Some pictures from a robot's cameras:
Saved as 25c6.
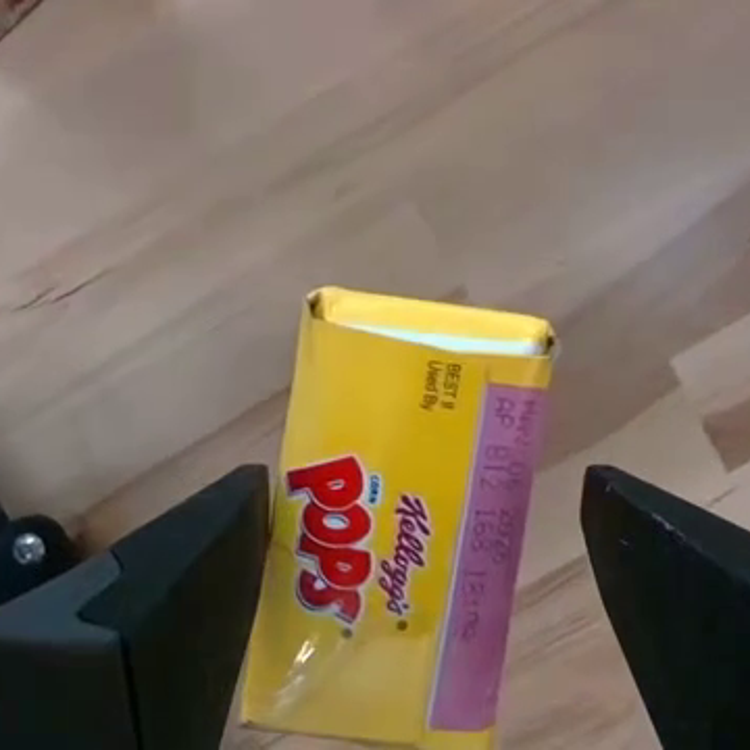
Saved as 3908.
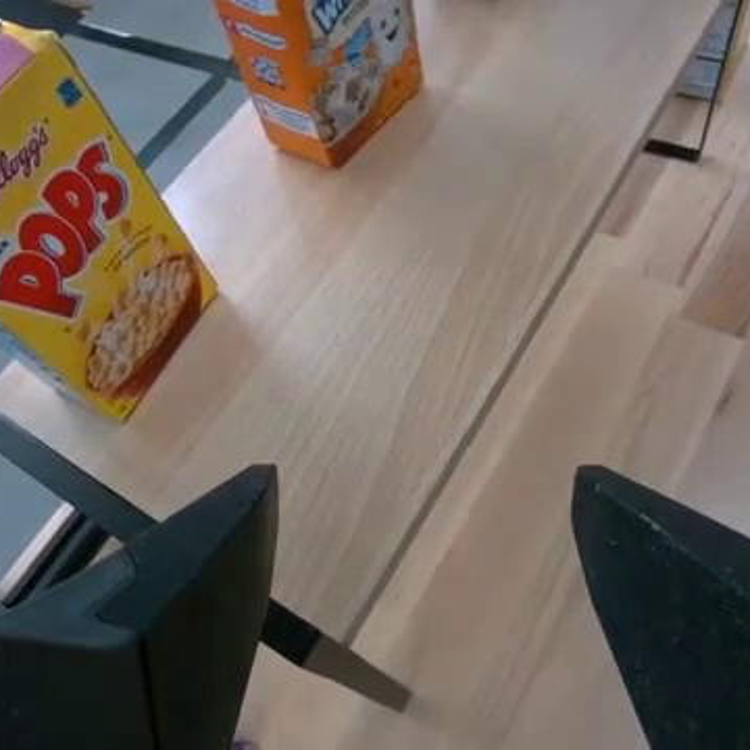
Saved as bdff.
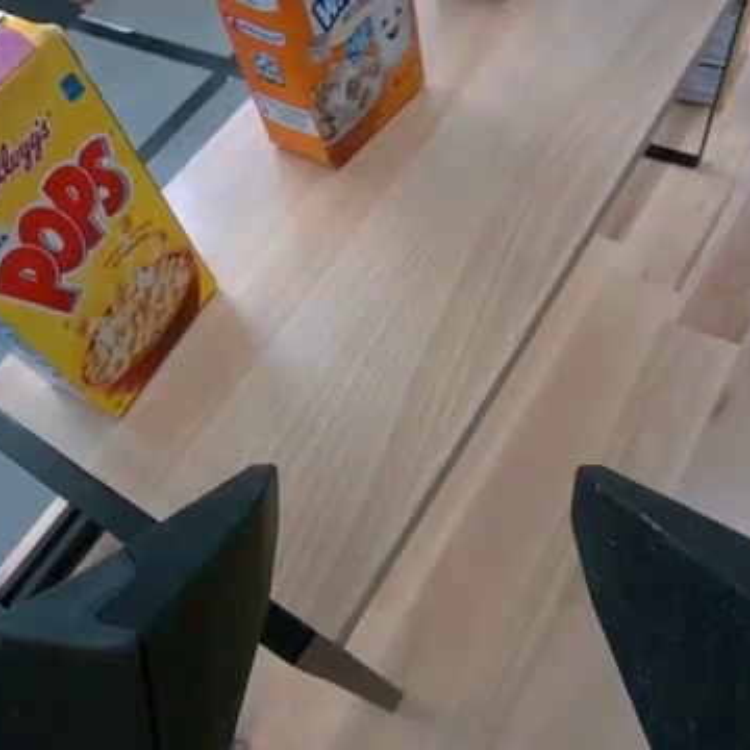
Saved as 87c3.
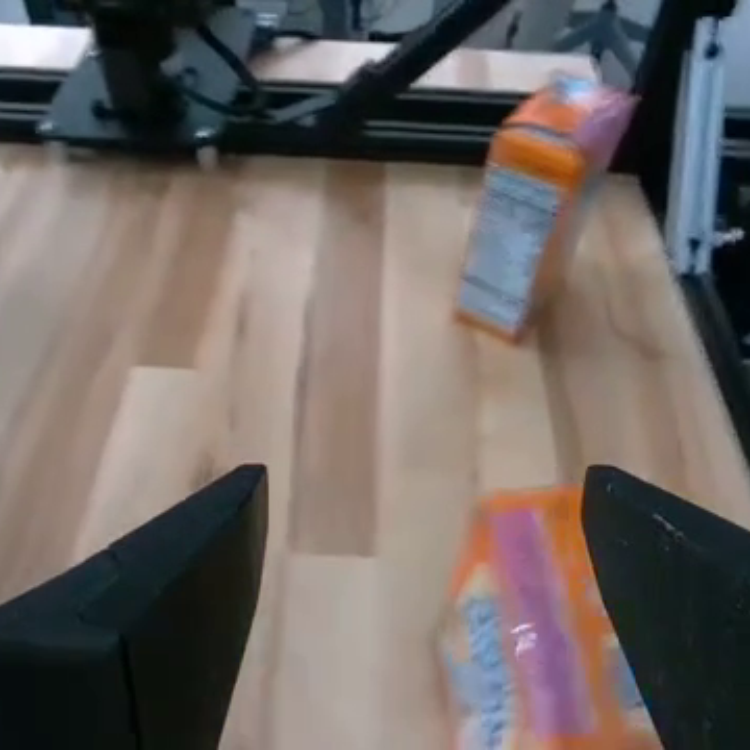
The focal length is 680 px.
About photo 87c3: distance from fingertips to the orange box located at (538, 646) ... 7.5 cm
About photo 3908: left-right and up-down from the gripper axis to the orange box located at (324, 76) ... Left by 3.2 cm and up by 7.9 cm
